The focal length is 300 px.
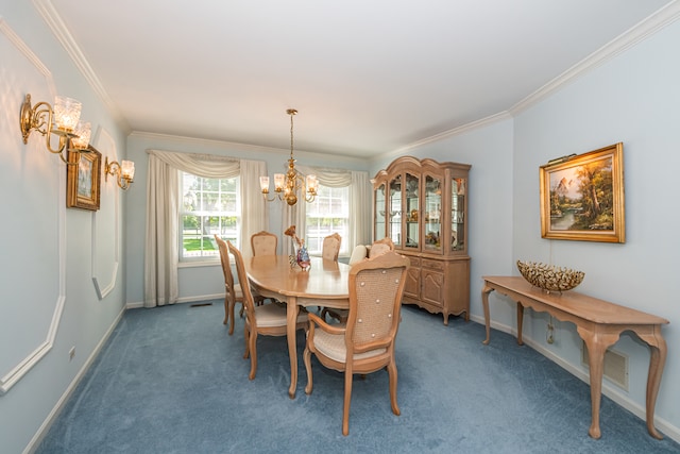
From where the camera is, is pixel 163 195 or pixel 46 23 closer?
pixel 46 23

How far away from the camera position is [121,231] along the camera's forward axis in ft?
12.8

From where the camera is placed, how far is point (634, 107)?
6.80 feet

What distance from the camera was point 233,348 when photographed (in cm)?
302

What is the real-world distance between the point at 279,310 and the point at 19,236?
171cm

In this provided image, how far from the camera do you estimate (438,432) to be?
1.82m

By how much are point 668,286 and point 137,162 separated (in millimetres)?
5732

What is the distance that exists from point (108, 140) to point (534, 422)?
4.52 meters

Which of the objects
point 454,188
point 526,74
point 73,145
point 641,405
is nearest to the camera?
point 73,145

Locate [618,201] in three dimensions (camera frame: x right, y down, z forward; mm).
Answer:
(1988, -182, 2131)

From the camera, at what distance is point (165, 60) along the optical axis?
2.39 meters

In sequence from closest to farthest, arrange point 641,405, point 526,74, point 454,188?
point 641,405, point 526,74, point 454,188

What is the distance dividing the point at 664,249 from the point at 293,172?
3222 millimetres

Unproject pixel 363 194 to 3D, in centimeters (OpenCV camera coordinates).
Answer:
(47, -65, 591)

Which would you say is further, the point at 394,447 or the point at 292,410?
the point at 292,410

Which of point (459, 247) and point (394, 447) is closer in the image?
point (394, 447)

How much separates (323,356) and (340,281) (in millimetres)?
685

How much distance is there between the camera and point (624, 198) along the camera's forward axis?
2113 mm

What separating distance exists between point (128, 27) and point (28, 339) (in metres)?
1.99

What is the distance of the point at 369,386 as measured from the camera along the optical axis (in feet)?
7.61

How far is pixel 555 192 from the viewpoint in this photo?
2740 millimetres

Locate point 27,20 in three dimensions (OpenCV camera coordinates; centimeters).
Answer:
(-170, -112, 163)

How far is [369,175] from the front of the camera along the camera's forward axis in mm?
5984
